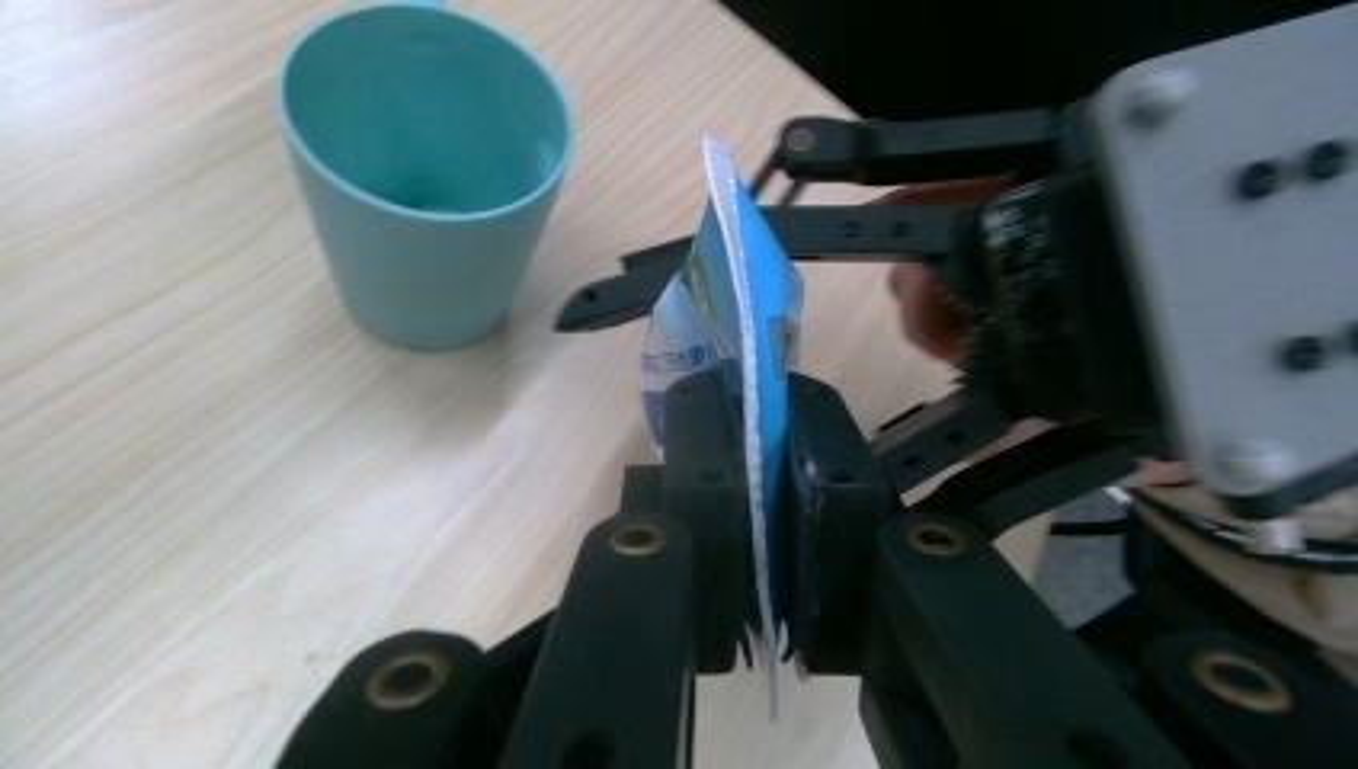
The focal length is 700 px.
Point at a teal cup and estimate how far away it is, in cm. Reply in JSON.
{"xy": [421, 104], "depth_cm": 26.1}
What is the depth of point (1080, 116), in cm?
13.7
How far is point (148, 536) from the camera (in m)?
0.229
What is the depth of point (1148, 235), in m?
0.106
